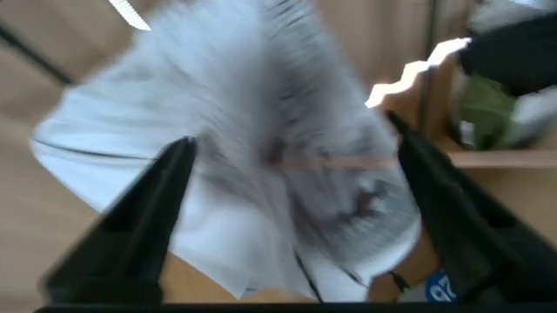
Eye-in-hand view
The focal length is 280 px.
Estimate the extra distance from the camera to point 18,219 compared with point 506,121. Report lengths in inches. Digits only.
9.1
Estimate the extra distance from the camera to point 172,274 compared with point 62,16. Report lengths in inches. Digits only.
26.5
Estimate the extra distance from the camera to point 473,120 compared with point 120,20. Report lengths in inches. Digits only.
4.0
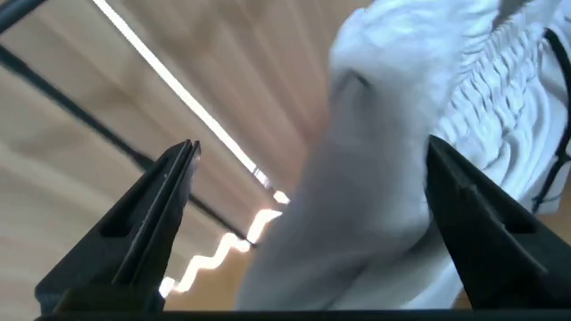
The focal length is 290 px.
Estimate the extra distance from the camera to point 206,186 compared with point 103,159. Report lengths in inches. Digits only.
9.1
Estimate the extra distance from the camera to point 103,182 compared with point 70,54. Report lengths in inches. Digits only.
8.5
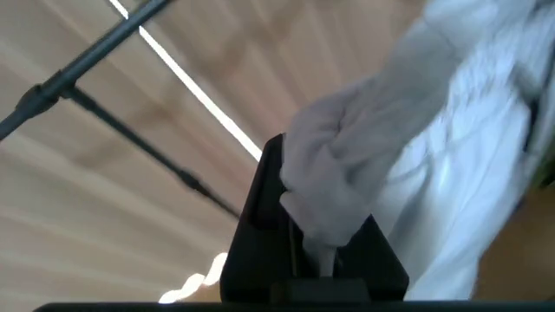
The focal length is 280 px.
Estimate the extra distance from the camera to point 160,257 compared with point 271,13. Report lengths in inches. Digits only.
17.2
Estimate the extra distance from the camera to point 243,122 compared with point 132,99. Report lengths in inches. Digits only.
6.3
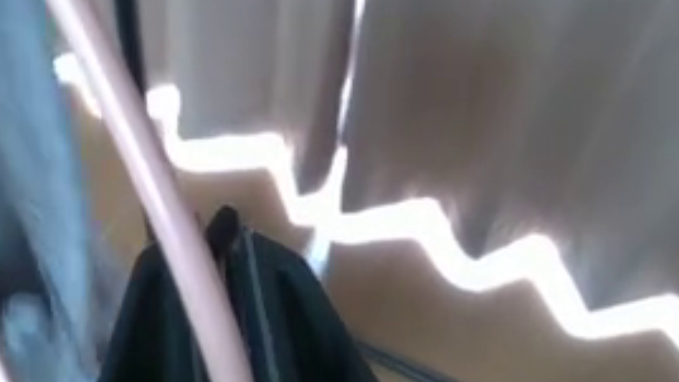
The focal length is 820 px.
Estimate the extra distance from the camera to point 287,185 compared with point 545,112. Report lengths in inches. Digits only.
8.6
